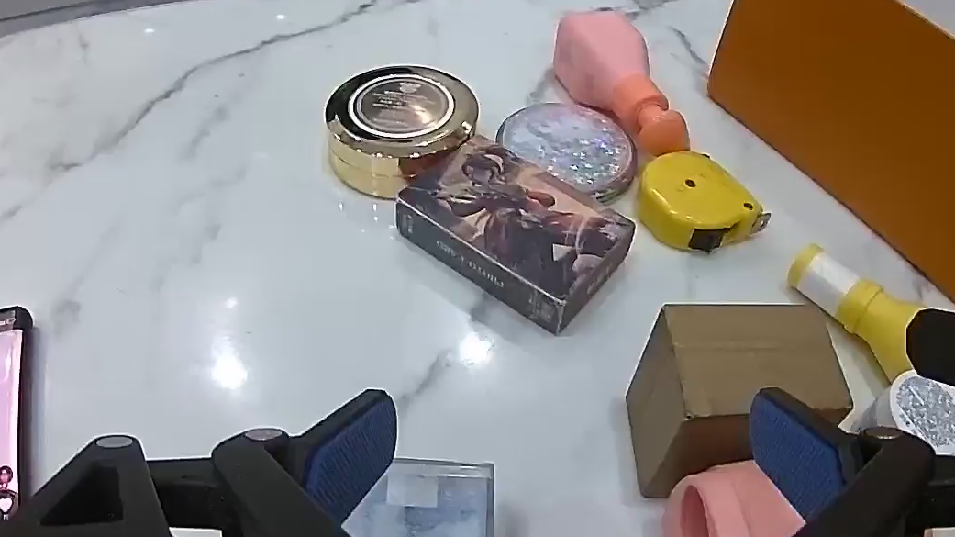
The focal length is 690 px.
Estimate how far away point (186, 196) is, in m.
0.290
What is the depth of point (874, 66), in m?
0.304
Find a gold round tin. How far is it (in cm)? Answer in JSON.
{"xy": [402, 129], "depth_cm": 29.9}
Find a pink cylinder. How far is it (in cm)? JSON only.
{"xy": [721, 529], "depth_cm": 17.0}
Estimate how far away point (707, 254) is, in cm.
31.1
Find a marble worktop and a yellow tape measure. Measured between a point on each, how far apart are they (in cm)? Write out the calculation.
Marble worktop: pixel (138, 175), depth ≈ 29.4 cm
Yellow tape measure: pixel (698, 203), depth ≈ 30.4 cm
Offset in the image plane ≈ 27.5 cm
Depth offset = 30.4 - 29.4 = 1.0 cm
Distance = √(offset in the image plane² + depth offset²) = √(27.5² + 1.0²) = 27.5 cm
